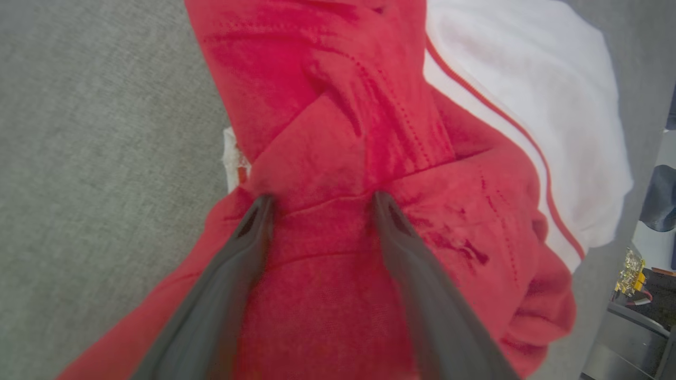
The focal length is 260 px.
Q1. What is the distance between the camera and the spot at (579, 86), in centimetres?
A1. 15 cm, roughly.

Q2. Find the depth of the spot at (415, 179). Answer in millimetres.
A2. I'd say 112 mm.

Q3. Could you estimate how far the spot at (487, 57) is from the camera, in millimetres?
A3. Depth: 135 mm.

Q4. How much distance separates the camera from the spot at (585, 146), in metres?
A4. It's about 0.15 m away.

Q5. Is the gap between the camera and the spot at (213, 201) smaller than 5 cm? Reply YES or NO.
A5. NO

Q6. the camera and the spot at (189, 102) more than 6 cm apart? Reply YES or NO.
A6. YES

